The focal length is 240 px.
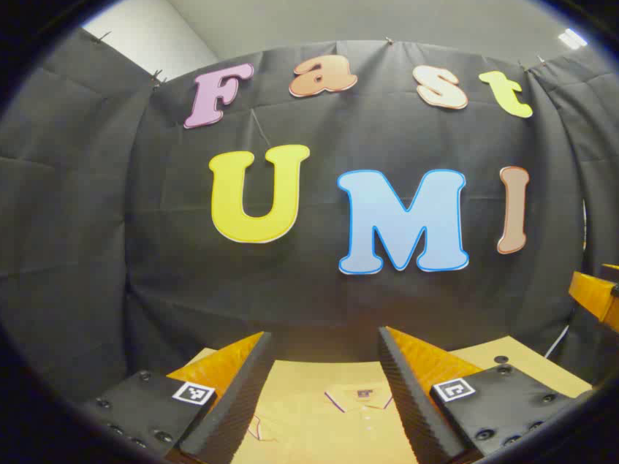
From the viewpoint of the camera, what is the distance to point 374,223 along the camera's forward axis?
630 millimetres

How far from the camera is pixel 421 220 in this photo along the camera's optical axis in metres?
0.60

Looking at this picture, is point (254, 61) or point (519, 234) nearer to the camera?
point (519, 234)

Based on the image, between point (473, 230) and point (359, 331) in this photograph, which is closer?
point (473, 230)

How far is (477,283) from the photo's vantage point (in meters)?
0.54

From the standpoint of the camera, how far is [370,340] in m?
0.67

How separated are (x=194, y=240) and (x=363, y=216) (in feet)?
1.78

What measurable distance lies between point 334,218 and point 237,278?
36.3 centimetres

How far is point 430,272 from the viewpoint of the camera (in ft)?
1.94

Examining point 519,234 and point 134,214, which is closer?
point 519,234

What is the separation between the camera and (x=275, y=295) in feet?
2.25

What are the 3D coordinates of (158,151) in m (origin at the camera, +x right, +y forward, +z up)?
(-0.609, 0.739, 0.354)

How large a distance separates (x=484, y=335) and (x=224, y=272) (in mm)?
898

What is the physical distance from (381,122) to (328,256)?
20.34 inches

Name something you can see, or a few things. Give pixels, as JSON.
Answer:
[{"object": "shirt", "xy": [338, 425]}, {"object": "tabletop", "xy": [536, 367]}]

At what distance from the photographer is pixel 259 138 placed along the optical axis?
0.69 metres

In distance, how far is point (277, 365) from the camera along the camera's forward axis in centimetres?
66.1

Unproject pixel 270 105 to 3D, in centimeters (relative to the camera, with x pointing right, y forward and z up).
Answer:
(-14.1, 69.0, 49.2)
